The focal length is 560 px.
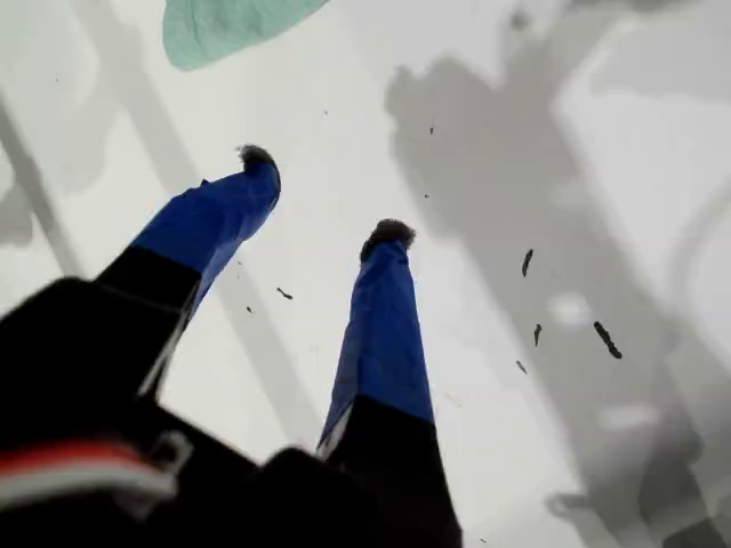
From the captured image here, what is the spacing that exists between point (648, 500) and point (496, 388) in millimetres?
74

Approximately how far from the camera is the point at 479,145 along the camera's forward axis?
231 mm

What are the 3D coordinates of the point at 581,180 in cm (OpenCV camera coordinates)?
(8.3, -3.6, 21.3)

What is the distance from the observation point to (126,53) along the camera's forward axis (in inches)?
12.95

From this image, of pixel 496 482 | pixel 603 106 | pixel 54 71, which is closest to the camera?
pixel 603 106

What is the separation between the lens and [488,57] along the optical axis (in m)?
0.219

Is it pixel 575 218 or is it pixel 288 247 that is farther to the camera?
pixel 288 247

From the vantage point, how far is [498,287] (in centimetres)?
24.4

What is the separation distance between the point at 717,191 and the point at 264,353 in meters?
0.242

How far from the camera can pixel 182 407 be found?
395 mm

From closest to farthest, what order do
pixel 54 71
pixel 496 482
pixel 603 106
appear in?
pixel 603 106
pixel 496 482
pixel 54 71

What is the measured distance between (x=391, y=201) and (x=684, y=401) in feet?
0.475

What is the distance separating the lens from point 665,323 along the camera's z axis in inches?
8.31

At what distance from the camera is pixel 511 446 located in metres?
0.263

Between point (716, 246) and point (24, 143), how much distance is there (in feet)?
1.412

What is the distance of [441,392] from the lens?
0.276 m

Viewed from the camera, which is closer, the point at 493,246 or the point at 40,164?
the point at 493,246

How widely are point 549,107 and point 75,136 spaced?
30.9cm

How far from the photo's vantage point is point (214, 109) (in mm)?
304

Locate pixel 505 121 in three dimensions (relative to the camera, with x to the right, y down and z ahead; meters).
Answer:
(0.057, -0.061, 0.222)

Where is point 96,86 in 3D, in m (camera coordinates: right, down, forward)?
(-0.164, -0.117, 0.351)

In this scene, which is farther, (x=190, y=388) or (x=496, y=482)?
(x=190, y=388)

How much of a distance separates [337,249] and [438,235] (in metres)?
0.057
